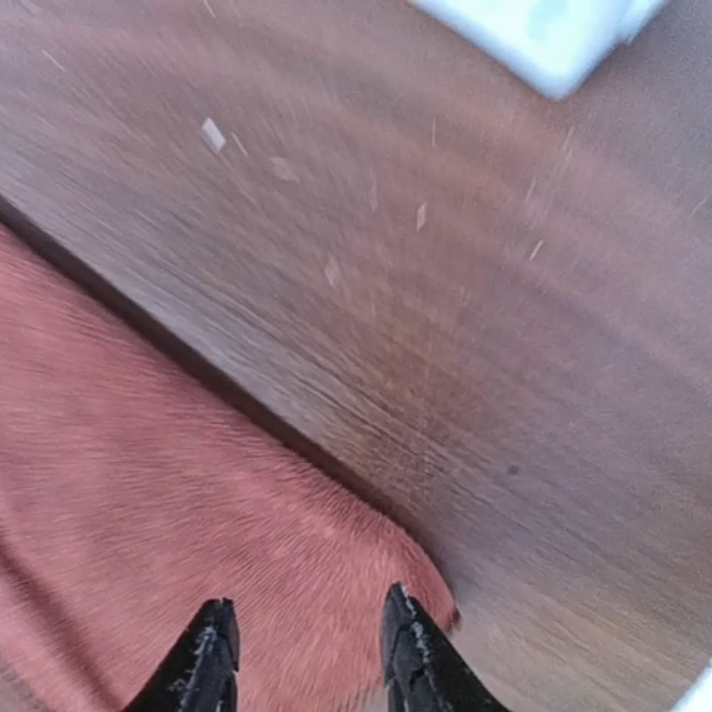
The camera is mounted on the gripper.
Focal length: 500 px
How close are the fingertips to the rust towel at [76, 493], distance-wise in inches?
3.6 in
